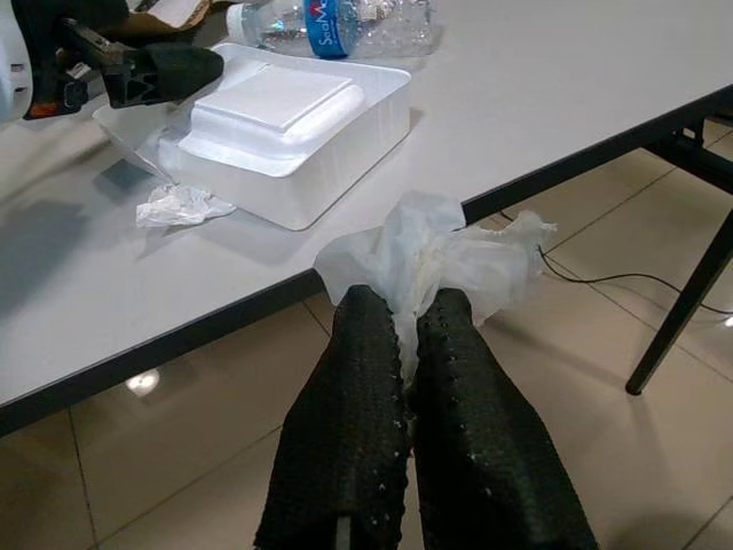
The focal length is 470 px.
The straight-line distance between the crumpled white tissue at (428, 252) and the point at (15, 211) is 280 mm.
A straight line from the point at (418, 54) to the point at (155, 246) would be 227 mm long.
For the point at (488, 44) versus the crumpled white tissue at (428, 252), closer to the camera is the crumpled white tissue at (428, 252).
